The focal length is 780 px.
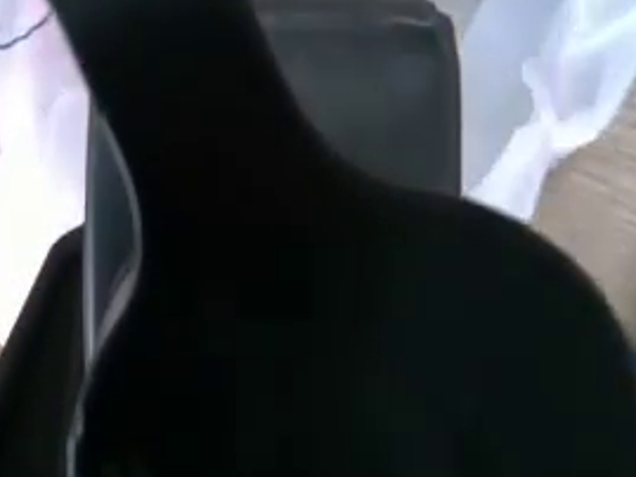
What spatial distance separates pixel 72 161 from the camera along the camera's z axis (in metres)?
0.285

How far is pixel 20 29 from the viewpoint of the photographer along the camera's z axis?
0.287 meters

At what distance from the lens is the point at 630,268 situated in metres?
0.281

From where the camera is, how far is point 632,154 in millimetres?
286

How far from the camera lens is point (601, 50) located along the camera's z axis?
251mm

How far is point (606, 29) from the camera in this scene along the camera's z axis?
251 mm

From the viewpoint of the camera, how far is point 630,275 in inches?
11.03

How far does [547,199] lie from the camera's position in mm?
292

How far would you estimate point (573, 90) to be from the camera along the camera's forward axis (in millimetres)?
250
